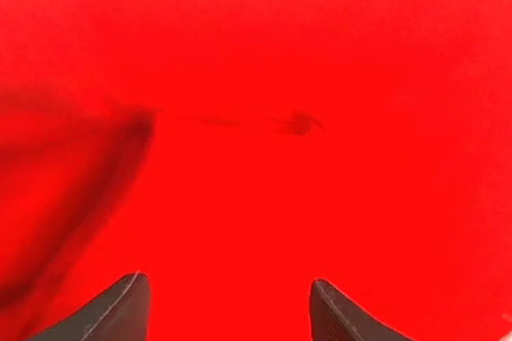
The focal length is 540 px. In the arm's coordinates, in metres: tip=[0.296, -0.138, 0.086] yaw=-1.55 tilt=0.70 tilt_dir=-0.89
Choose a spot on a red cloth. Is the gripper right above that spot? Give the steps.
Red cloth: at (399, 96)
Spot straight below the gripper: (127, 203)
Error right in the picture ≈ 0.138 m
Error up in the picture ≈ 0.023 m
Picture right, in the arm's axes = (cos(yaw), sin(yaw)) = (cos(-1.55), sin(-1.55)) = (0.021, -1.000)
Picture up, in the arm's axes = (-sin(yaw), cos(yaw)) = (1.000, 0.021)
Move = error right × picture right + error up × picture up = 0.138 × (0.021, -1.000) + 0.023 × (1.000, 0.021) = (0.026, -0.138) m
New position = tip + move = (0.296, -0.138) + (0.026, -0.138) = (0.322, -0.276) m
Distance to move = √(0.026² + (-0.138)²) = 0.140 m
Lined up (within 0.02 m)? 0.140 ≥ 0.02, so no
